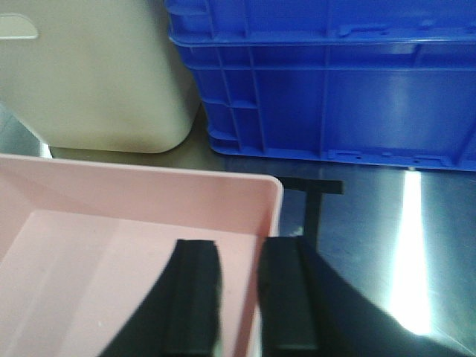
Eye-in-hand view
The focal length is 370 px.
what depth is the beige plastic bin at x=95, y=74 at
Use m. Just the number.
0.361
